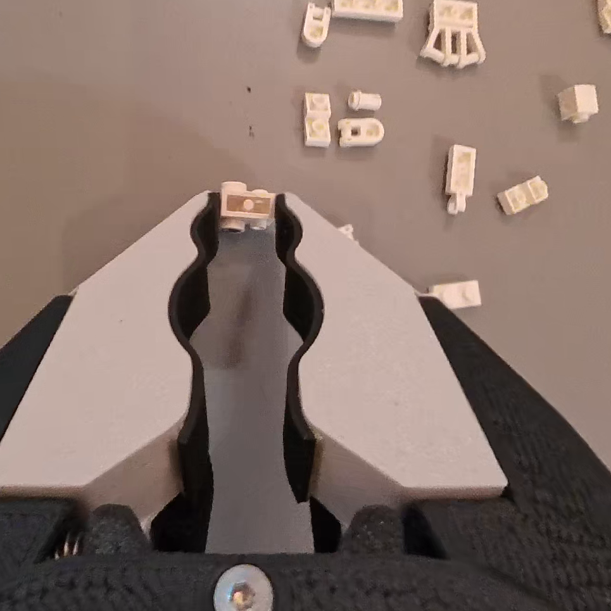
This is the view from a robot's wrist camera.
What's the depth to the spot at pixel 580,164?
189 mm
Which of the spot at pixel 80,549 and the spot at pixel 19,111 is at the greater distance from the camera?
The spot at pixel 19,111
Between the spot at pixel 580,164 and the spot at pixel 205,547, how far is it?
178 mm
How far is the spot at pixel 191,298 from where the picture was taken?
102 mm
What's the camera's distance to the spot at pixel 211,214?
122 mm
How far off is the spot at pixel 205,547 from whoever took this picture?
154 mm
